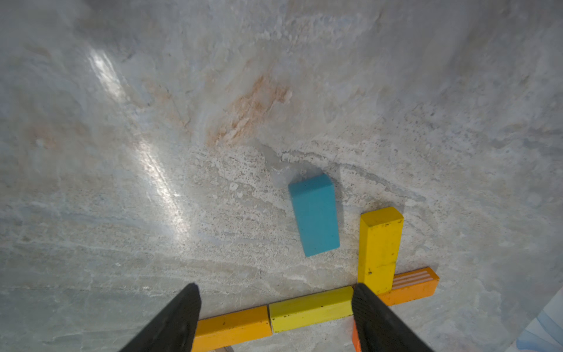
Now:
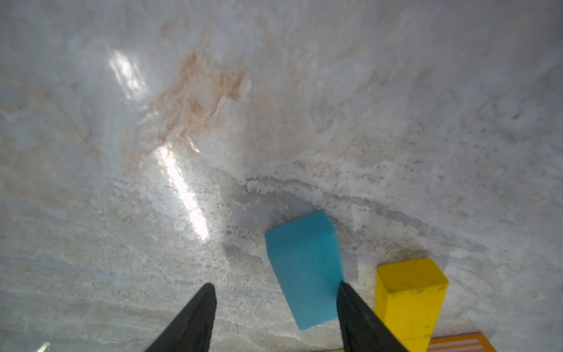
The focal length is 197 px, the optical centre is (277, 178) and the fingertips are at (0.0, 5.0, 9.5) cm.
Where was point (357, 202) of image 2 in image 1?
[348, 167]
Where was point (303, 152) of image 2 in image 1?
[318, 134]
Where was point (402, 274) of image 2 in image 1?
[376, 216]
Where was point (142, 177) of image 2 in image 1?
[216, 151]
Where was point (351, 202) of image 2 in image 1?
[344, 167]
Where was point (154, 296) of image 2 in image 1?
[203, 247]
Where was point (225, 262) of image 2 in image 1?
[260, 215]
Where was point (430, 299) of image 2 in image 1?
[393, 231]
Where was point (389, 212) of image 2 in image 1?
[367, 174]
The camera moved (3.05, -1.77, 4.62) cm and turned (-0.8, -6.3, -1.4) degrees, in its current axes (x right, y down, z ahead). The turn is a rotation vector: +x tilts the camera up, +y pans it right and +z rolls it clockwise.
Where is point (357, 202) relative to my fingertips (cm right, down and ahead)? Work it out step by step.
Same point in image 1: (348, 167)
Lens distortion: small
With the camera's turn undone = (348, 167) rotated by (0.8, 6.3, 1.4) degrees = (374, 166)
Parallax in y = 166 - 202 = -36 px
Pixels from centre = 166 - 178 = -12 px
Depth = (focal length × move down - pixels from centre × move ahead) / parallax = (197 × (-1.77) - (-12) × 4.62) / (-36) = (-348.69 - (-55.44)) / (-36) = -293.25 / (-36) = 8.1 cm
Right of the camera = (x - centre x) × depth / focal length = (357 - 277) × 8.1 / 197 = 3.3 cm
Down from the camera = (y - centre y) × depth / focal length = (202 - 178) × 8.1 / 197 = 1.0 cm
Offset = (right, down, depth) - fingertips = (3.3, 1.0, 8.1) - (0.0, 5.0, 9.5) = (3.3, -4.0, -1.4) cm
Between the fingers? no
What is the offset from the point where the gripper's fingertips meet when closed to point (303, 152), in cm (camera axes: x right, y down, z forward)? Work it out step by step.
Same point in image 1: (318, 134)
Lens distortion: small
With the camera's turn undone = (318, 134) rotated by (0.8, 6.3, 1.4) degrees = (343, 131)
Parallax in x = 343 - 303 = 40 px
Pixels from centre = 343 - 277 = 66 px
Depth = (focal length × move right - pixels from centre × move ahead) / parallax = (197 × 3.05 - 66 × 4.62) / 40 = (600.85 - 304.92) / 40 = 295.93 / 40 = 7.4 cm
Right of the camera = (x - centre x) × depth / focal length = (303 - 277) × 7.4 / 197 = 1.0 cm
Down from the camera = (y - centre y) × depth / focal length = (152 - 178) × 7.4 / 197 = -1.0 cm
Offset = (right, down, depth) - fingertips = (1.0, -1.0, 7.4) - (0.0, 5.0, 9.5) = (1.0, -6.0, -2.1) cm
Between the fingers? no
